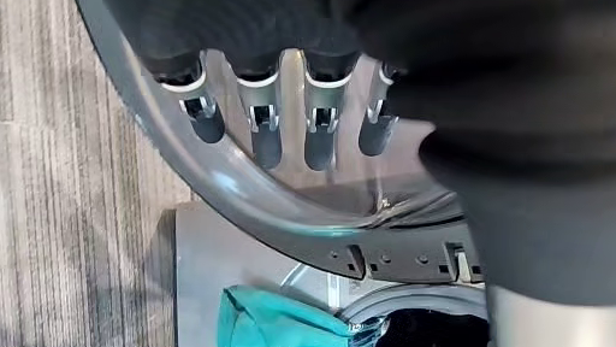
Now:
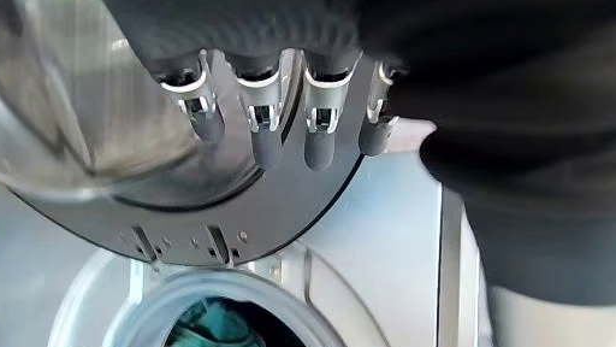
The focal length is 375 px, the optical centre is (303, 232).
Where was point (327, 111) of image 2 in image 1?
on the gripper
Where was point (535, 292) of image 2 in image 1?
on the gripper
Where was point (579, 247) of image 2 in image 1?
on the gripper
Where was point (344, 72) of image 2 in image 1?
on the gripper
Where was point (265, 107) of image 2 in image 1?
on the gripper
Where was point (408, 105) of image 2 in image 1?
on the gripper
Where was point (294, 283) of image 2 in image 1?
hidden
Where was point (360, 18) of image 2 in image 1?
on the gripper
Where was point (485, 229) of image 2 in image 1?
on the gripper
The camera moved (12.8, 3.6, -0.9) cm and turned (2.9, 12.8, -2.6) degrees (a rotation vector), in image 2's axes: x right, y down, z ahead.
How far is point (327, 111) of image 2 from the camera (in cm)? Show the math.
In image 1: it moves with the camera, so can't triangulate
Depth ≈ 14.3 cm
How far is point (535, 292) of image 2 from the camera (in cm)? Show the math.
In image 1: it moves with the camera, so can't triangulate
Depth ≈ 7.3 cm
